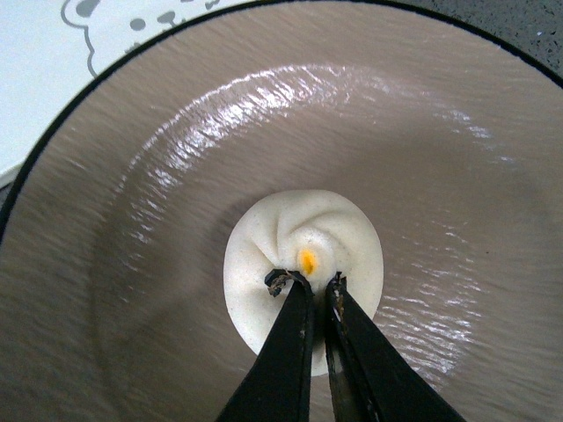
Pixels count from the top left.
Prompt: The beige-grey plate at (440, 176) is it farther from camera than the cream-white bun at (303, 258)?
A. Yes
B. No
Response: A

Prompt: Quick one: the spot at pixel (342, 158) or the spot at pixel (236, 302), which is farther out from the camera?
A. the spot at pixel (236, 302)
B. the spot at pixel (342, 158)
Response: B

Prompt: Does the gap between the lens and the spot at pixel (40, 302) exceed 20 centimeters?
A. Yes
B. No
Response: B

Prompt: Which sits closer to the camera, the spot at pixel (34, 262) or the spot at pixel (361, 332), in this frame?
A. the spot at pixel (34, 262)
B. the spot at pixel (361, 332)
Response: B

